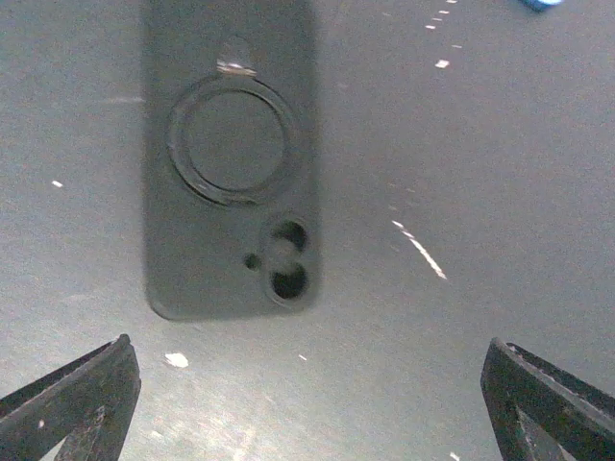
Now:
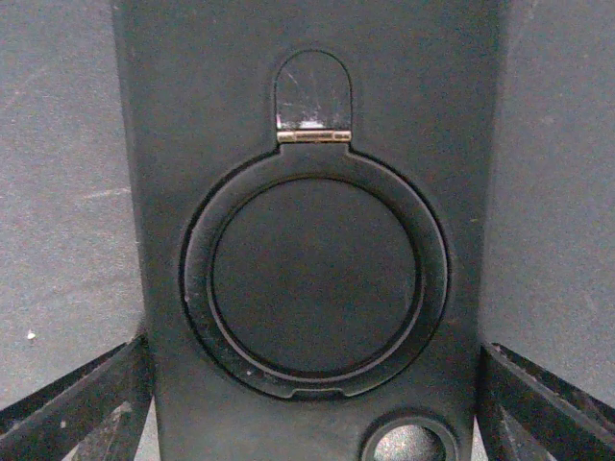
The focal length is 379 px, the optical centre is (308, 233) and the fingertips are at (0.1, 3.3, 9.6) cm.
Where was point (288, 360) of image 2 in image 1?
[223, 183]
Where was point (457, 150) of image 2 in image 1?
[301, 85]
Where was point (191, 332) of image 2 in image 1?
[170, 163]
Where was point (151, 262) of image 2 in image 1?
[152, 124]
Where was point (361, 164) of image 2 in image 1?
[259, 86]
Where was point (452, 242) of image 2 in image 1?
[302, 125]
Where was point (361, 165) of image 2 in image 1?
[259, 87]
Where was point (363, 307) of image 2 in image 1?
[261, 156]
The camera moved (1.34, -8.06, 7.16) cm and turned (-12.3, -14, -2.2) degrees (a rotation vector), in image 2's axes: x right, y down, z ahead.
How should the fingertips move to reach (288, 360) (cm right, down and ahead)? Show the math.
In image 1: (223, 183)
Lens distortion: small
With the camera's turn undone = (223, 183) rotated by (12.3, 14, 2.2) degrees = (319, 97)
Parallax in y = 97 - 360 = -263 px
Pixels from centre = 97 - 233 = -136 px
Depth = (focal length * move down - pixels from centre * move ahead) / parallax = (379 * (-8.06) - (-136) * 7.16) / (-263) = (-3054.74 - (-973.76)) / (-263) = -2080.98 / (-263) = 7.9 cm
Right of the camera = (x - centre x) * depth / focal length = (288 - 308) * 7.9 / 379 = -0.4 cm
Down from the camera = (y - centre y) * depth / focal length = (360 - 233) * 7.9 / 379 = 2.6 cm
Offset = (right, down, depth) - fingertips = (-0.4, 2.6, 7.9) - (0.1, 3.3, 9.6) = (-0.5, -0.7, -1.7) cm
If I closed now, would that point be between the fingertips? maybe
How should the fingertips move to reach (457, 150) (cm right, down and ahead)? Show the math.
In image 1: (301, 85)
Lens distortion: small
With the camera's turn undone = (301, 85) rotated by (12.3, 14, 2.2) degrees = (409, -24)
Parallax in y = -24 - 150 = -174 px
Pixels from centre = -24 - 233 = -257 px
Depth = (focal length * move down - pixels from centre * move ahead) / parallax = (379 * (-8.06) - (-257) * 7.16) / (-174) = (-3054.74 - (-1840.12)) / (-174) = -1214.62 / (-174) = 7.0 cm
Right of the camera = (x - centre x) * depth / focal length = (457 - 308) * 7.0 / 379 = 2.8 cm
Down from the camera = (y - centre y) * depth / focal length = (150 - 233) * 7.0 / 379 = -1.5 cm
Offset = (right, down, depth) - fingertips = (2.8, -1.5, 7.0) - (0.1, 3.3, 9.6) = (2.7, -4.8, -2.6) cm
If I closed now, would that point be between the fingertips? no
